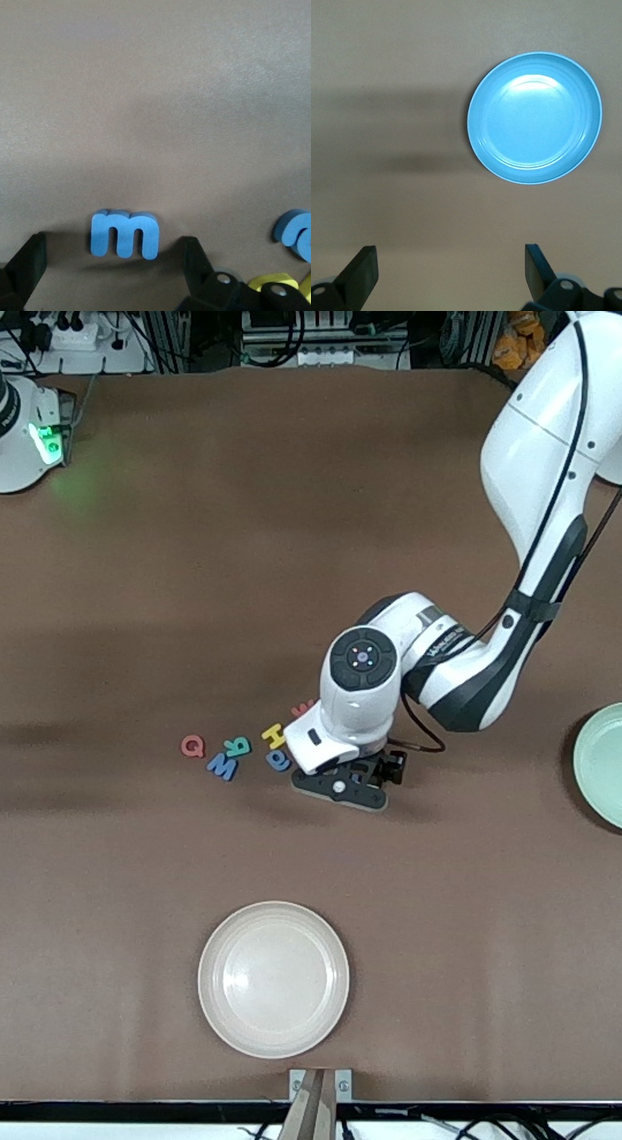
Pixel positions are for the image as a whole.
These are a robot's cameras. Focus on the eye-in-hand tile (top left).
As the gripper's camera sees it, which way, up or down, to aim at the small blue letter at 123,235?
up
